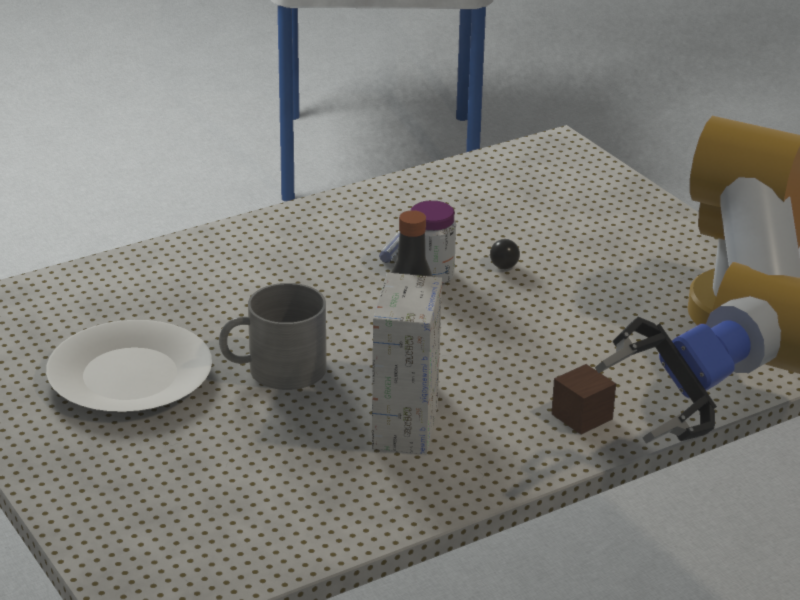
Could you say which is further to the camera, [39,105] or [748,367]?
[39,105]

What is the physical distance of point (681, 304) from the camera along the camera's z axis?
235.5 cm

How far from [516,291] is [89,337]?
547mm

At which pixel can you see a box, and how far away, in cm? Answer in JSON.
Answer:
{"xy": [406, 362], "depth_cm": 201.2}

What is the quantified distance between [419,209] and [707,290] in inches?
14.86

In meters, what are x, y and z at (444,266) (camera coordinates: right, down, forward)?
(0.057, -0.043, 2.366)

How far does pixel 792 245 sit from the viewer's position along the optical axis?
6.852 ft

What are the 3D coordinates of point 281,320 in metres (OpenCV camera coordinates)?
(-0.143, 0.025, 2.231)

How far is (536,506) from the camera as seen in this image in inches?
79.38

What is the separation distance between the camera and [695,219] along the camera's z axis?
2544 millimetres

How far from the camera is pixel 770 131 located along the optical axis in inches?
84.27

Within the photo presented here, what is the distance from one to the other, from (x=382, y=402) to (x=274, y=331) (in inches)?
6.84

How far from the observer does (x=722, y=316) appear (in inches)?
80.18

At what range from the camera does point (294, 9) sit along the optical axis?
4000 mm

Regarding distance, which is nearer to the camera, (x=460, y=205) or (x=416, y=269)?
(x=416, y=269)

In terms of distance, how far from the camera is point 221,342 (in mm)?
2166

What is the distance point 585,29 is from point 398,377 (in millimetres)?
2719

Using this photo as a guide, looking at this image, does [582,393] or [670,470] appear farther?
[670,470]

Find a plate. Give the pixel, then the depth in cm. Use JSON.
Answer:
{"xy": [129, 365], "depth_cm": 220.9}
